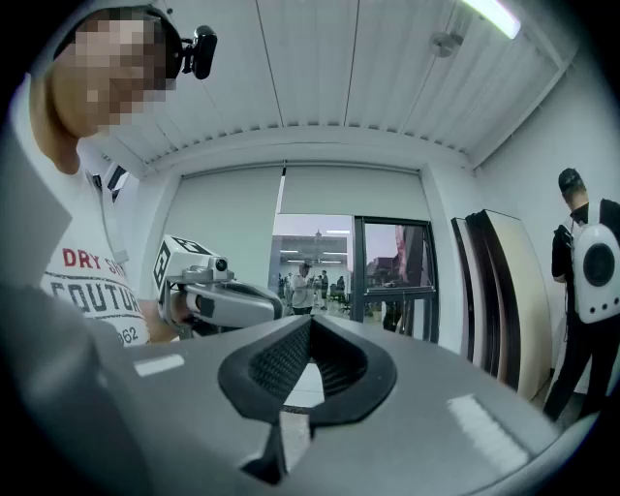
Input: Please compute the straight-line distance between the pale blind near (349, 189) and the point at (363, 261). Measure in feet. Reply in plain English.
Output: Straight-line distance, the pale blind near (349, 189) to the point at (363, 261): 2.5 ft.
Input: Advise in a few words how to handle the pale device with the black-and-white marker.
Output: Hold it steadily, keeping the marker uncovered.
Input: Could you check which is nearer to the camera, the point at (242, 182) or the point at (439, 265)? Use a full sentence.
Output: Out of the point at (242, 182) and the point at (439, 265), closest to the camera is the point at (439, 265).
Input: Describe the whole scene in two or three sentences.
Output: A fisheye view shows a white room with a ribbed ceiling, pale blinds and a window or glass opening looking onto another area with people. On the left, a person in a white printed T-shirt with head-mounted gear is beside a pale device with a black-and-white marker. On the right, someone in dark clothes and a cap wears a white backpack near tall panels leaning on the wall.
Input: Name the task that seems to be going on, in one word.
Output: Demonstration
